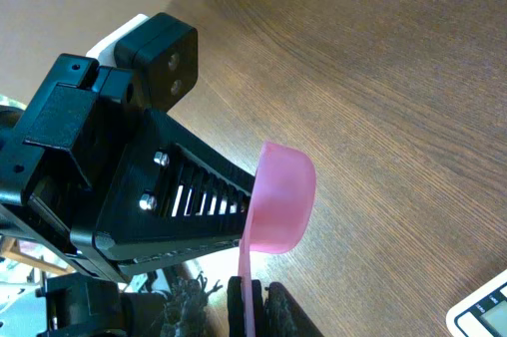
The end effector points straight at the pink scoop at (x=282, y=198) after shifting 0.02 metres right and 0.01 metres up.
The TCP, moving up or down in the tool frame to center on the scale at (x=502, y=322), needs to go 0.10 metres down.
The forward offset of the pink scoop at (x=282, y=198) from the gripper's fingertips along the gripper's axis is 0.04 metres.
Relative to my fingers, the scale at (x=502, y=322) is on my right.
